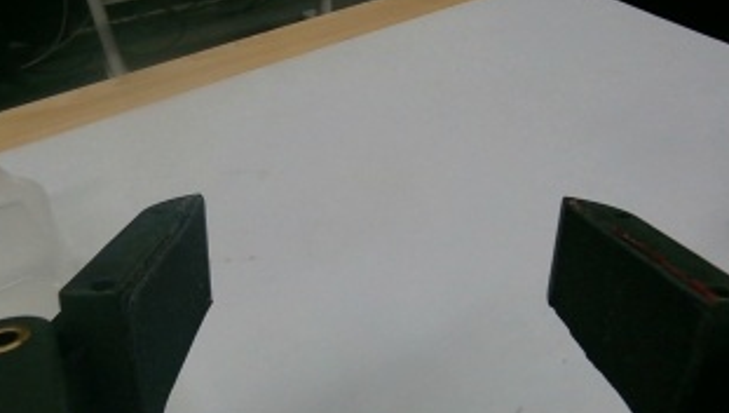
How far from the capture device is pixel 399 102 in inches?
15.16

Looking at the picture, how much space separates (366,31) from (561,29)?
178 mm

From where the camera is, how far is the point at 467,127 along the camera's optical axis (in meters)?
0.365

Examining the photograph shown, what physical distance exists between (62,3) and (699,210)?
1.685 metres

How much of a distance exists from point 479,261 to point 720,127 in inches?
8.79

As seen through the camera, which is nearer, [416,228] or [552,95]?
[416,228]

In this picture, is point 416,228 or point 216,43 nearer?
point 416,228

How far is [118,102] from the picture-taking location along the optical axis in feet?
1.332

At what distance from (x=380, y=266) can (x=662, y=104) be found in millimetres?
262

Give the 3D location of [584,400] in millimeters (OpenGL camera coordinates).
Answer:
(97, -85, -232)

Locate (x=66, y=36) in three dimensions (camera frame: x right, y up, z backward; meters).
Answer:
(-0.921, 0.526, -1.499)

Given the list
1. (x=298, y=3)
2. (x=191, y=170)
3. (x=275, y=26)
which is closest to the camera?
(x=191, y=170)

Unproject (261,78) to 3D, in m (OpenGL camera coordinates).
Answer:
(-0.084, 0.103, -0.405)

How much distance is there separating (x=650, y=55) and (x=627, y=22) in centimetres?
6.0

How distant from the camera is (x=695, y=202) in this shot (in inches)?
12.56

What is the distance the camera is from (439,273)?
27.6 centimetres

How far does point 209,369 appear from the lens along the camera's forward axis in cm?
23.3

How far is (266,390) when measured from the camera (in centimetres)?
22.8

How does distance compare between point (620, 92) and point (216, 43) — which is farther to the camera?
point (216, 43)

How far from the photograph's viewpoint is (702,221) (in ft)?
1.010

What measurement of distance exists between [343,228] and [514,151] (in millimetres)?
134

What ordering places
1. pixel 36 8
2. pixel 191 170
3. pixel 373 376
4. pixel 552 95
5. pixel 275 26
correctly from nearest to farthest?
pixel 373 376, pixel 191 170, pixel 552 95, pixel 36 8, pixel 275 26

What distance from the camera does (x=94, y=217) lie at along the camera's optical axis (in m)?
0.297
